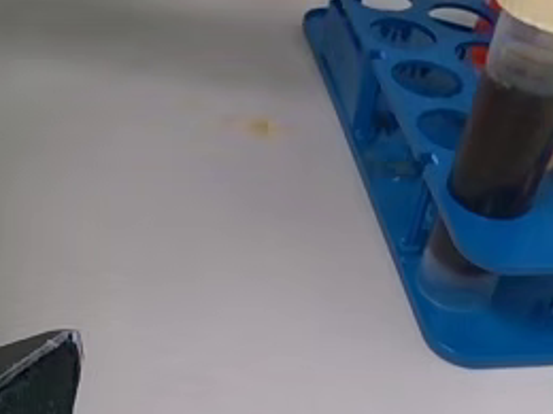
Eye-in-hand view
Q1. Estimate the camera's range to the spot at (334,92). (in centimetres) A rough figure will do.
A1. approximately 39 centimetres

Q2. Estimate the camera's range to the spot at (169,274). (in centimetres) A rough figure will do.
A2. approximately 29 centimetres

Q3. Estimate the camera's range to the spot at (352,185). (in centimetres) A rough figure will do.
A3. approximately 34 centimetres

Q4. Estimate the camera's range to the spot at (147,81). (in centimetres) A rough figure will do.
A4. approximately 38 centimetres

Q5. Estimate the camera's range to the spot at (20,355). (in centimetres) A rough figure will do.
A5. approximately 8 centimetres

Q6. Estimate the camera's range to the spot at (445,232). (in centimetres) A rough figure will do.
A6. approximately 28 centimetres

